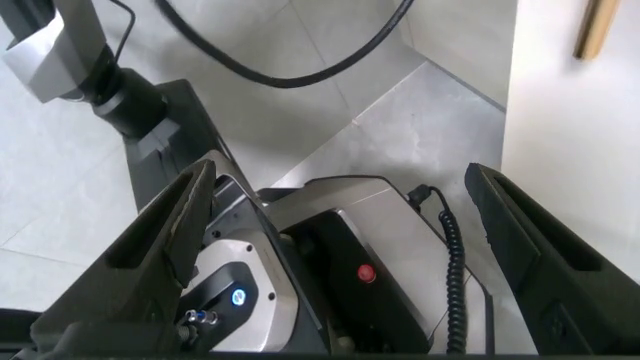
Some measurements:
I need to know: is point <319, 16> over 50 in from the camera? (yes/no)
no
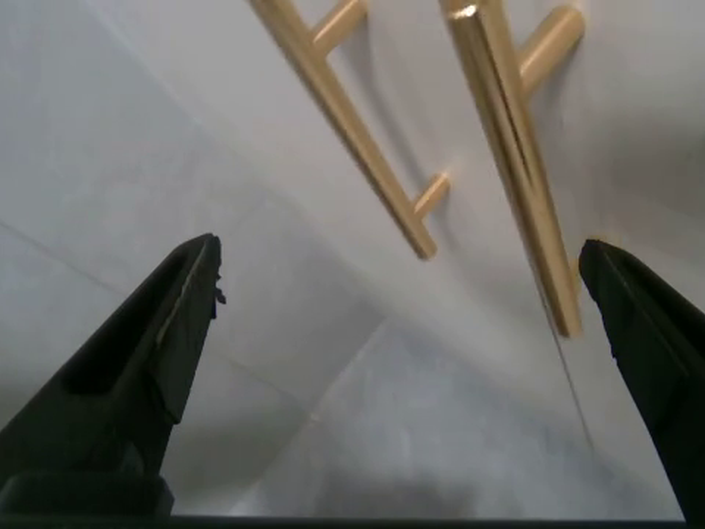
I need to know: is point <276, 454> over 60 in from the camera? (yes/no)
no
